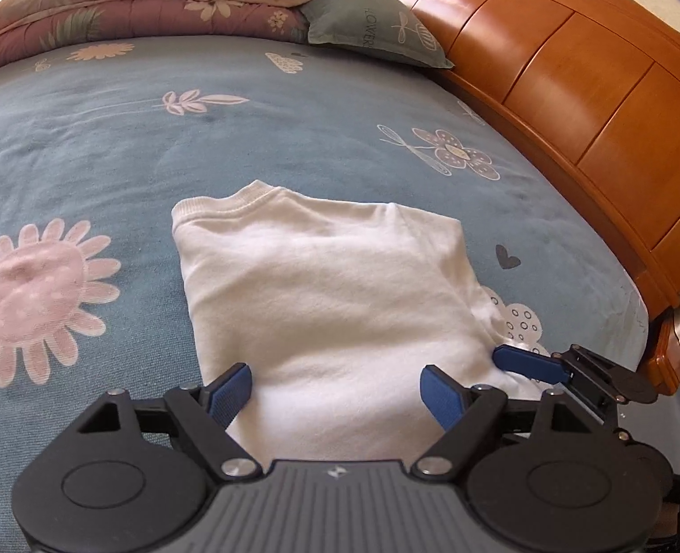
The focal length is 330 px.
What's farther from the viewpoint: the white shirt at [331, 297] or the spot at pixel [537, 145]?
1. the spot at pixel [537, 145] 2. the white shirt at [331, 297]
Answer:
1
What's farther from the viewpoint: the bed at [117, 137] or the wooden headboard at [585, 123]?
1. the wooden headboard 2. the bed
Answer:
1
What's farther from the viewpoint: the spot at pixel [184, 179] or the spot at pixel [477, 135]?
1. the spot at pixel [477, 135] 2. the spot at pixel [184, 179]
Answer:
1
What's farther from the viewpoint: the spot at pixel [525, 247] or the spot at pixel [395, 340]?
1. the spot at pixel [395, 340] 2. the spot at pixel [525, 247]
Answer:
2
How far is the spot at pixel [437, 354] from where the picture was taken?
1. 8.7 cm 2. 3.9 cm 3. 1.8 cm 4. 19.0 cm
Answer:
4
